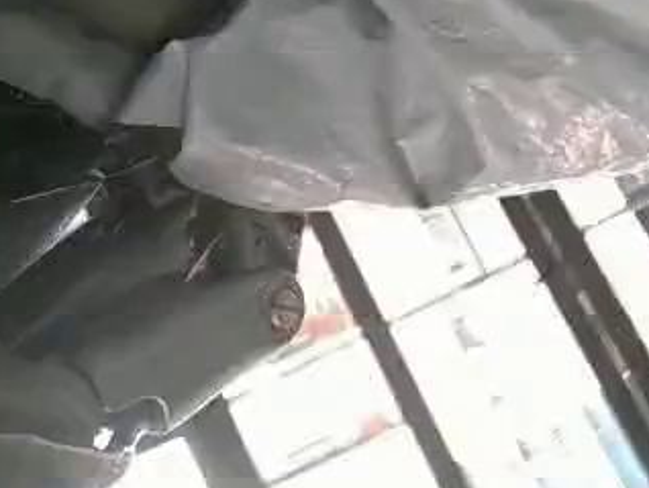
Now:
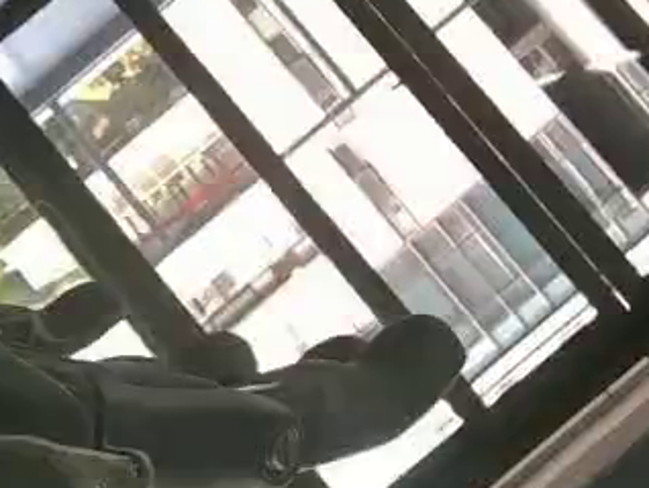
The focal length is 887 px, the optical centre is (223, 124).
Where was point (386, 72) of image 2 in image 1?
[526, 261]
